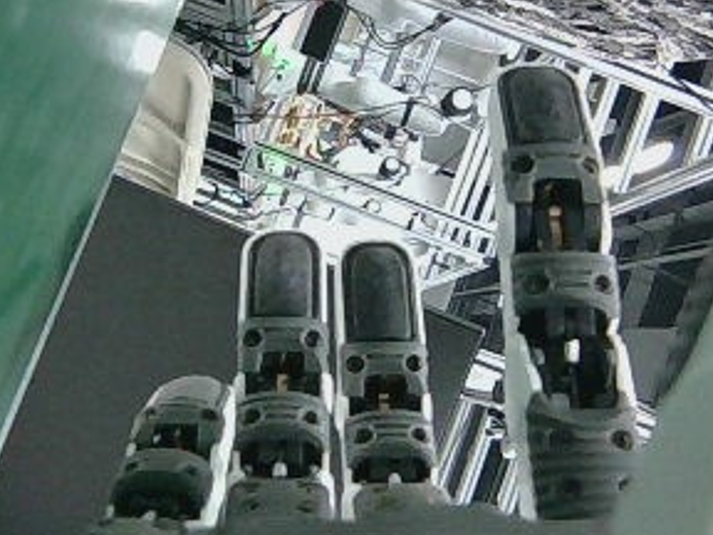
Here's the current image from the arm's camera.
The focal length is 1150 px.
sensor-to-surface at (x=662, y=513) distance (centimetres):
8.4
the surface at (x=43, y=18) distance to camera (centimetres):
17.0
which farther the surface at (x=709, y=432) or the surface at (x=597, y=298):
surface at (x=597, y=298)
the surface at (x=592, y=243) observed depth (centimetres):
20.4
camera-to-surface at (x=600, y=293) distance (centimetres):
20.0
